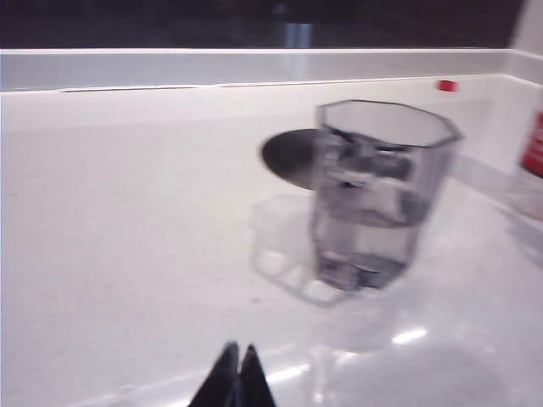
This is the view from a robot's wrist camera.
**Question:** Is the bottle located at (527,190) less than 70 cm away from the gripper tips or not?
(A) No
(B) Yes
**Answer:** B

